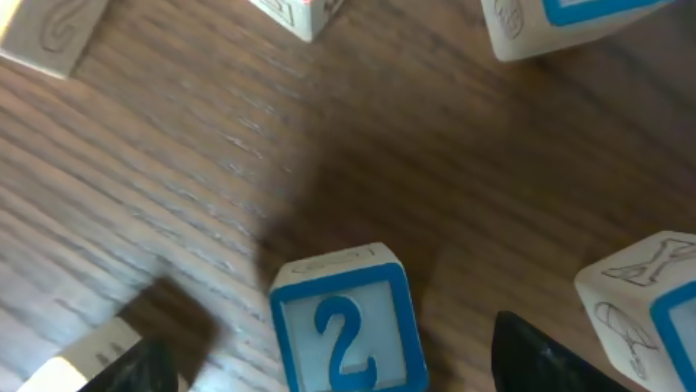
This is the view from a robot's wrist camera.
**Question:** Depth to the brown wooden table near [80, 195], please. In cm, please.
**Answer:** I'd say 12.5 centimeters.

**Question:** Give the depth of pixel [553, 219] relative to the camera. In cm, please.
**Answer:** Pixel [553, 219] sits about 13.3 centimeters away.

**Question:** how far between the brown wooden table near [80, 195] and pixel [318, 240]
In cm, please.
**Answer:** Close to 6.7 centimeters.

